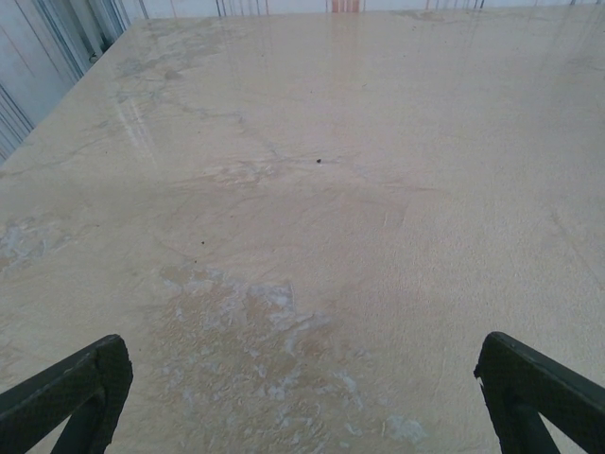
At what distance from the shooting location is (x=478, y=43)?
0.334 m

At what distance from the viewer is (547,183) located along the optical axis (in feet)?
0.716

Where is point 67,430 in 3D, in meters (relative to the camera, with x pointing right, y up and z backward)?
(-0.051, -0.046, -0.081)

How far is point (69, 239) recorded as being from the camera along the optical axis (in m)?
0.218

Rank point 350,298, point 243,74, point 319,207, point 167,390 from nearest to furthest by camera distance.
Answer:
point 167,390 → point 350,298 → point 319,207 → point 243,74

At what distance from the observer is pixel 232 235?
21.1 centimetres

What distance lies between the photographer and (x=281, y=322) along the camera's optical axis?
0.175 m

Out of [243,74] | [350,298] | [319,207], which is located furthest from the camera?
[243,74]

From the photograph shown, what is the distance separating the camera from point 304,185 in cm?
23.2

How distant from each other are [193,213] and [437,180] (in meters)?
0.151

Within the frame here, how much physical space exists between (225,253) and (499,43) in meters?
0.315

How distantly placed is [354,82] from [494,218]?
0.165 m

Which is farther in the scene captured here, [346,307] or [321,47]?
[321,47]

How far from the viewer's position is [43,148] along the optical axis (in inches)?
11.08

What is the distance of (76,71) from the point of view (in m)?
0.408

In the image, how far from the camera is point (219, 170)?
0.247m

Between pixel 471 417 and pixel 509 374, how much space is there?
7.7 cm

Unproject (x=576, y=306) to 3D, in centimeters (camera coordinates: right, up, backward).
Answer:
(12.8, -3.8, -16.8)

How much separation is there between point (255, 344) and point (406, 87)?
0.234 m

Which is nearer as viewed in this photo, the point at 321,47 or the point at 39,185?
the point at 39,185

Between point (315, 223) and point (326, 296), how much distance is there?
4.7 centimetres

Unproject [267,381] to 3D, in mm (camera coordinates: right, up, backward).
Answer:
(-13, -67, -157)

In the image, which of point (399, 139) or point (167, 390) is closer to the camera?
point (167, 390)
